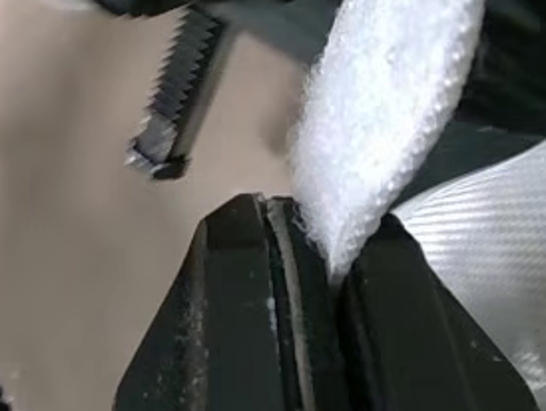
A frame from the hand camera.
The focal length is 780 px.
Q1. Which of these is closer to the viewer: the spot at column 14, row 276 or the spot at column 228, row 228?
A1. The spot at column 228, row 228.

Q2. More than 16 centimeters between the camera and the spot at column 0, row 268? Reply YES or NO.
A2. YES.

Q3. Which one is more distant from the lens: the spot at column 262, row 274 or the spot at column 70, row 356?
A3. The spot at column 70, row 356.

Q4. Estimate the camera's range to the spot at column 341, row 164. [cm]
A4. 7.5 centimeters.

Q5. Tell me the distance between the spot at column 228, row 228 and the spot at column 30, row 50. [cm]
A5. 26.6 centimeters.

